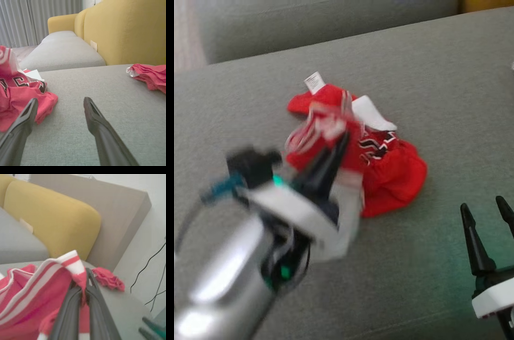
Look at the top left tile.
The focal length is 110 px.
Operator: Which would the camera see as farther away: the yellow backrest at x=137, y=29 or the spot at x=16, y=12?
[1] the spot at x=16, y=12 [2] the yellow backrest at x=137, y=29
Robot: [1] the spot at x=16, y=12
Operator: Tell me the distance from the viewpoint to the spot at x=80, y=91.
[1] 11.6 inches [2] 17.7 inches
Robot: [1] 11.6 inches
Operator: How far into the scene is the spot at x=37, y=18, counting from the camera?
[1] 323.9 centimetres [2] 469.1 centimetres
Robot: [1] 323.9 centimetres
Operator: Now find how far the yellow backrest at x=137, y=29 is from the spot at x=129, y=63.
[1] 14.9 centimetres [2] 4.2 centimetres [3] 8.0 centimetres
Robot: [1] 14.9 centimetres
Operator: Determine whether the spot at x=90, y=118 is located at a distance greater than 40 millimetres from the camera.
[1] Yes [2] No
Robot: [1] Yes
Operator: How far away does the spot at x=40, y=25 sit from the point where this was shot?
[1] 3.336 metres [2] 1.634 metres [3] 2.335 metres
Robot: [1] 3.336 metres
